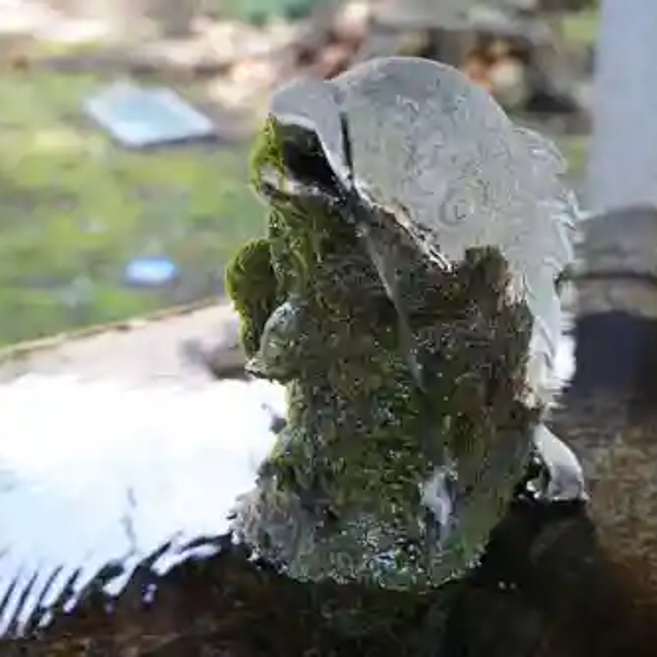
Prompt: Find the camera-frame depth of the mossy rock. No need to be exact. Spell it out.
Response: one hundred thirty-eight centimetres

